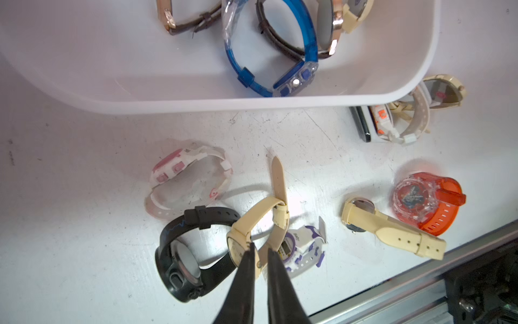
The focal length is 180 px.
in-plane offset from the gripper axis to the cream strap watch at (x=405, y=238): Right: 11.7cm and down: 3.0cm.
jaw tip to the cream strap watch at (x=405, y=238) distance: 12.7cm.
